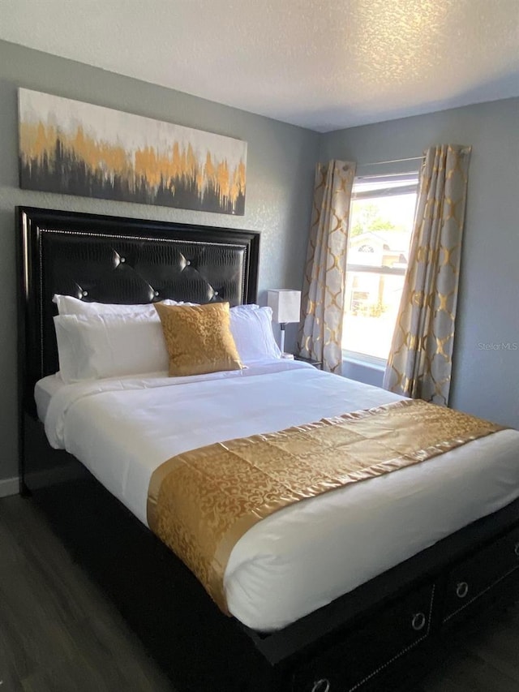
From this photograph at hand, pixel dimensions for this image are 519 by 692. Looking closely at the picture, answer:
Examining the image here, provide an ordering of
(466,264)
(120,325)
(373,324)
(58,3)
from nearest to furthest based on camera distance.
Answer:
1. (58,3)
2. (120,325)
3. (466,264)
4. (373,324)

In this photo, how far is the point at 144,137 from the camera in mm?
3104

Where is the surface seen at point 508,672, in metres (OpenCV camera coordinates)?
(0.90, 1.17, 1.86)

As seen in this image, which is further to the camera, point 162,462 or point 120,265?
point 120,265

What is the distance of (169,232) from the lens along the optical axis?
10.6 ft

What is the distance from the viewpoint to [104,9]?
7.11ft

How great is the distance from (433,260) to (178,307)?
5.40 feet

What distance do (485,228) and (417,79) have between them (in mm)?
956

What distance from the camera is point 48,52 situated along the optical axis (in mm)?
2705

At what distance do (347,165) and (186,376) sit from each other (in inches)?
84.0

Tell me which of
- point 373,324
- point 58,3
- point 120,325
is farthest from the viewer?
point 373,324

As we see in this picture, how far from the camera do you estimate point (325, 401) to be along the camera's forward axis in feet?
8.34

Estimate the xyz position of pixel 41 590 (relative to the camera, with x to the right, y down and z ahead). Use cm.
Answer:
(-92, 103, 217)

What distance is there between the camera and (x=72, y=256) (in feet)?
9.37

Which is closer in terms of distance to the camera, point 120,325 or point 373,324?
point 120,325

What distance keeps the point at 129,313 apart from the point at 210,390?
2.31 ft

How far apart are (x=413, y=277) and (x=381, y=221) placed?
2.29 feet

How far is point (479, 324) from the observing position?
3.21 m

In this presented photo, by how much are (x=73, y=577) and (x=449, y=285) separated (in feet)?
8.66

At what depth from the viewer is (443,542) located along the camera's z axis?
5.90 ft

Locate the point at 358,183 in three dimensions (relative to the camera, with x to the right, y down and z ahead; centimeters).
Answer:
(75, -123, 393)

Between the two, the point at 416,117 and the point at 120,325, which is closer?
the point at 120,325

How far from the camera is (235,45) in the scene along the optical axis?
8.11 feet
